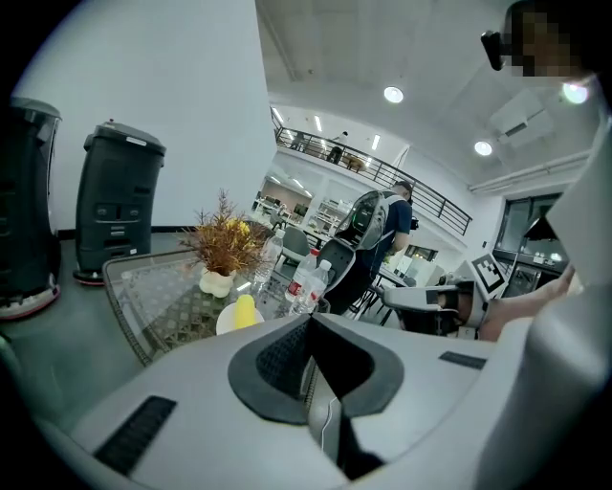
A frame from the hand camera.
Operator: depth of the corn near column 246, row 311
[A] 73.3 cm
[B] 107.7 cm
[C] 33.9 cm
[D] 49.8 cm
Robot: [C]
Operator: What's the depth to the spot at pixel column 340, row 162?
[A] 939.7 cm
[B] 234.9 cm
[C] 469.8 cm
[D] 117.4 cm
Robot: [C]
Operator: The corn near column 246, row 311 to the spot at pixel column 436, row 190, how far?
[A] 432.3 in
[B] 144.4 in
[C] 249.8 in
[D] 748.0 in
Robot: [C]
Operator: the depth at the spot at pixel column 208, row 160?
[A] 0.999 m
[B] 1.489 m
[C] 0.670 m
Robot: [B]
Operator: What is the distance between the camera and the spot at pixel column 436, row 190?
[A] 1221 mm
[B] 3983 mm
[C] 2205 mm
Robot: [B]
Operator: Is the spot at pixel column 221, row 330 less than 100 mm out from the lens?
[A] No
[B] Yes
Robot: [A]
